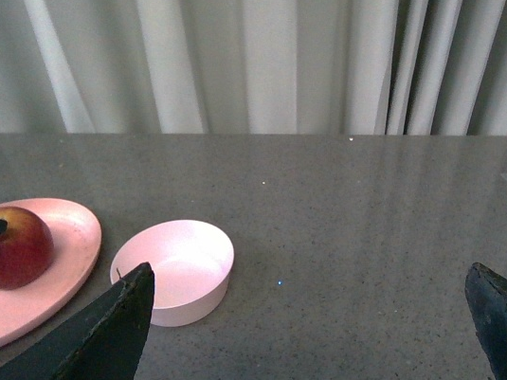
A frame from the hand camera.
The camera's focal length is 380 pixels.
What's the spacing between the jaw tips and the plate at pixel <8, 315>?
389mm.
Along the direction of approach, how far does the apple at pixel <11, 258> lie ahead of the tips?
211mm.
can u tell if the apple at pixel <11, 258> is left or right of gripper
Left.
How far should you strafe to line up with the bowl at pixel <189, 253>?
Left by 112mm.
How far ahead of your fingertips is the bowl at pixel <189, 253>, counting only the way the gripper faces?
261mm.
